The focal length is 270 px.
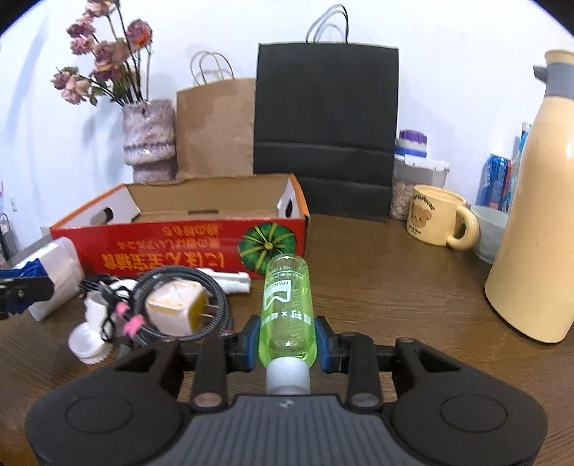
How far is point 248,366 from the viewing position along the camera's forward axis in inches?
3.66

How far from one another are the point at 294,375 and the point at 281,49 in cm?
49.8

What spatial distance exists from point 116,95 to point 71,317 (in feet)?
1.74

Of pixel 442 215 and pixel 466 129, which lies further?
pixel 466 129

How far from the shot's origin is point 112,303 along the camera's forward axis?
0.17 meters

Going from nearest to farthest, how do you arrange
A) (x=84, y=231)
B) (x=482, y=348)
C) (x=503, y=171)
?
(x=482, y=348), (x=84, y=231), (x=503, y=171)

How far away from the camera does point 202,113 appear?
495 millimetres

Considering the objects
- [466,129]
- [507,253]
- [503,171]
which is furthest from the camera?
[466,129]

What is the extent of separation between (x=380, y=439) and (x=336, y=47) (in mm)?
508

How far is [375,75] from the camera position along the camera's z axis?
13.91 inches

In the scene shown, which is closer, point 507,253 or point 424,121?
point 507,253

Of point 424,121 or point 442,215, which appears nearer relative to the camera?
point 442,215

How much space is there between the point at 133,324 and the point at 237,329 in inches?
3.47

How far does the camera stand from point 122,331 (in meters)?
0.18

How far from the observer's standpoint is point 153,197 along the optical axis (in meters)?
0.46

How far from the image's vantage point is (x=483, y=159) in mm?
462

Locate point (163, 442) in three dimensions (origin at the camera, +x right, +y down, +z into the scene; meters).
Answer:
(-0.024, 0.036, 0.038)

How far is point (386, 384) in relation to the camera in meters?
0.16

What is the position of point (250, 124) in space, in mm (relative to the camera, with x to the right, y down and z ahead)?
(-77, -272, 487)

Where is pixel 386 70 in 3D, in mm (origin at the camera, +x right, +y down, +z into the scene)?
(164, -317, 343)

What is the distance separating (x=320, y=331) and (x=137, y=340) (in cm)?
13.8

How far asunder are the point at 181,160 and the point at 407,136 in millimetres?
488

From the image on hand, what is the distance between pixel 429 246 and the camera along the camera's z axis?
377mm
